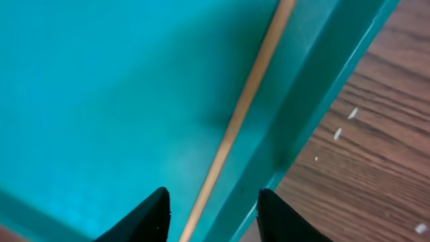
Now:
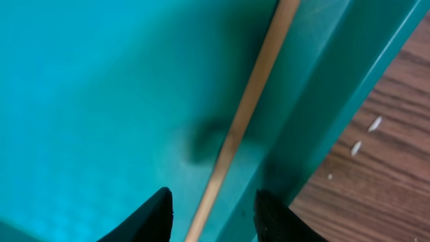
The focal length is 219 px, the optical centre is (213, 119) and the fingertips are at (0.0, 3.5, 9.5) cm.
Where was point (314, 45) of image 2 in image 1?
[303, 47]
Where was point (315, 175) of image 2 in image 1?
[302, 157]
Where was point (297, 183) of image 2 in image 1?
[287, 162]
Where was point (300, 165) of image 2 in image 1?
[291, 145]
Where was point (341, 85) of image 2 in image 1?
[324, 79]
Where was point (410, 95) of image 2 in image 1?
[379, 90]
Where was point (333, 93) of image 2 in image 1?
[318, 86]
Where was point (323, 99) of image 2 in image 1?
[310, 91]
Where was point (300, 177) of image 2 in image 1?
[289, 157]
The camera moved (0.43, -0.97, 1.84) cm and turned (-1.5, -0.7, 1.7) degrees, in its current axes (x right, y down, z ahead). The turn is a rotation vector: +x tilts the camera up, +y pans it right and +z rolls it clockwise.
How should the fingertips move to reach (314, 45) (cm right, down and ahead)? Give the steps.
Same point in image 1: (303, 47)
Lens distortion: small
Corrected for the turn = (303, 47) rotated by (1.5, 0.7, -1.7) degrees = (305, 37)
Disparity in x = 305 − 314 = -9 px, too small to triangulate
Depth ≈ 8.3 cm
Right of the camera = (x − centre x) × depth ÷ focal length = (314 − 213) × 8.3 ÷ 219 = 3.8 cm
Down from the camera = (y − centre y) × depth ÷ focal length = (45 − 119) × 8.3 ÷ 219 = -2.8 cm
From the fingertips = (right, down, depth) − fingertips = (3.8, -2.8, 8.3) − (0.0, 3.5, 9.5) = (3.8, -6.3, -1.2) cm
Would the fingertips close on that exact spot? no
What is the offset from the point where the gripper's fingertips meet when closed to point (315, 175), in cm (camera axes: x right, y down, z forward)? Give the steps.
Same point in image 1: (302, 157)
Lens distortion: small
Corrected for the turn = (302, 157) rotated by (1.5, 0.7, -1.7) degrees = (306, 149)
Disparity in y = 149 − 175 = -26 px
Pixels from centre = 149 − 119 = 30 px
Depth = (focal length × move down − pixels from centre × move ahead) ÷ disparity = (219 × (-0.97) − 30 × 1.84) ÷ (-26) = (-212.43 − 55.2) ÷ (-26) = -267.63 ÷ (-26) = 10.3 cm
Right of the camera = (x − centre x) × depth ÷ focal length = (315 − 213) × 10.3 ÷ 219 = 4.8 cm
Down from the camera = (y − centre y) × depth ÷ focal length = (175 − 119) × 10.3 ÷ 219 = 2.6 cm
From the fingertips = (right, down, depth) − fingertips = (4.8, 2.6, 10.3) − (0.0, 3.5, 9.5) = (4.8, -0.9, 0.8) cm
Would the fingertips close on that exact spot? maybe
